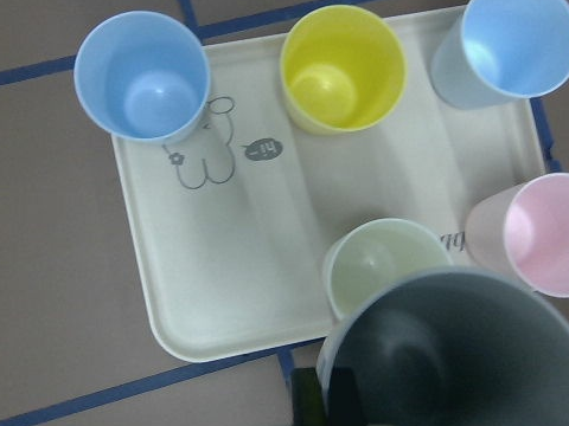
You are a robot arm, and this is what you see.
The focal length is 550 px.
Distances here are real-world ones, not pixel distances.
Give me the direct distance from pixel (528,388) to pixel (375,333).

6.1 centimeters.

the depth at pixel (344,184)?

40.5 centimeters.

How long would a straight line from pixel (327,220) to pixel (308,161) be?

4.6 centimeters.

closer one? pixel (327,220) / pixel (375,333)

Pixel (375,333).

